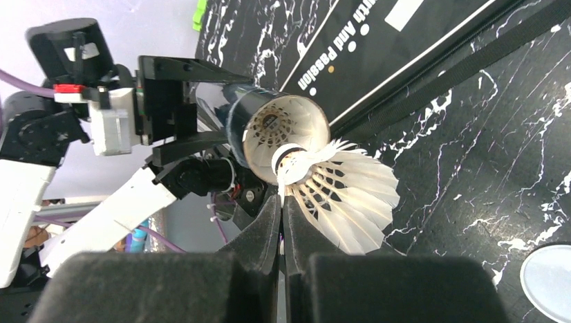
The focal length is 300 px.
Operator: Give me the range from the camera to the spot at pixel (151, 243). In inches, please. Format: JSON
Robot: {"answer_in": 31.8}
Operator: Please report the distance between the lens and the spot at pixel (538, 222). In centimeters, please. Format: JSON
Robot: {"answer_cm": 25.7}
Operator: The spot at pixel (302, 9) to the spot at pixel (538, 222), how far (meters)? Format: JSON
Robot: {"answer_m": 0.393}
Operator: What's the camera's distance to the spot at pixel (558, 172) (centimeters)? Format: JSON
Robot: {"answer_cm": 24.8}
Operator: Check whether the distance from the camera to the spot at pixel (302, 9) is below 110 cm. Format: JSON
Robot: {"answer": true}
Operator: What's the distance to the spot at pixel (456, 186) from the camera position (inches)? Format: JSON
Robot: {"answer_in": 11.9}
